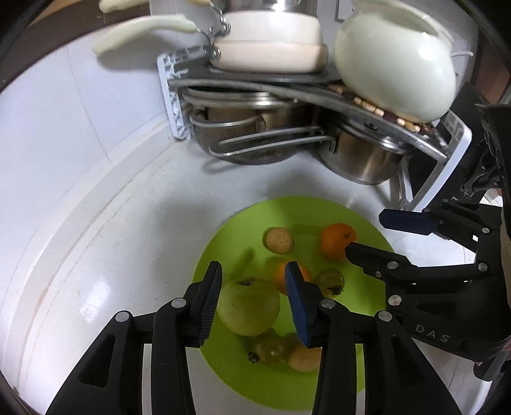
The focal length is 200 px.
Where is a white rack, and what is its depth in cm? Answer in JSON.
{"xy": [174, 95], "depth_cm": 24.0}
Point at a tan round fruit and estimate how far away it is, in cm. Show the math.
Location: (279, 239)
Opposite edges: (265, 241), (293, 241)
Size in pixels = 293 - 265 = 28 px
Physical size ≈ 2.7 cm
Depth = focal length * physical size / size in pixels = 200 * 2.7 / 28 = 19.3 cm
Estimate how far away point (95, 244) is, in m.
0.202
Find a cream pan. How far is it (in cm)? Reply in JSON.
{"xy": [268, 48], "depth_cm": 15.7}
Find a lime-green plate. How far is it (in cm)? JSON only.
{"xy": [223, 252], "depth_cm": 18.7}
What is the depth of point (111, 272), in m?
0.182
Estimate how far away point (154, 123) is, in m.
0.273
